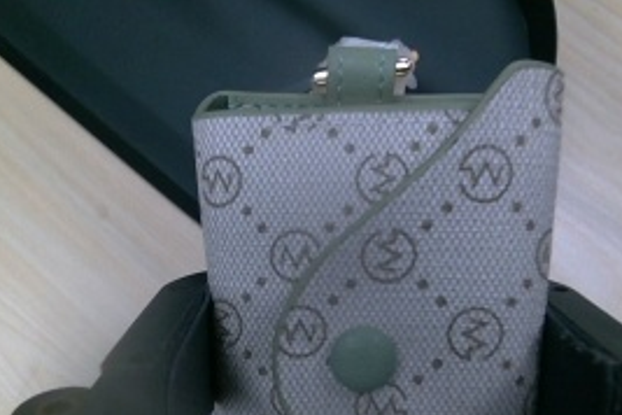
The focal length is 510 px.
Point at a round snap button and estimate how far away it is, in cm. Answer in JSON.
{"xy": [359, 357], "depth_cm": 7.8}
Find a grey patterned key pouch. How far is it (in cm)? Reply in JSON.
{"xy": [383, 231], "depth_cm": 7.5}
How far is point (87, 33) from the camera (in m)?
0.229
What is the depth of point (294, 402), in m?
0.081
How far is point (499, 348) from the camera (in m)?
0.077
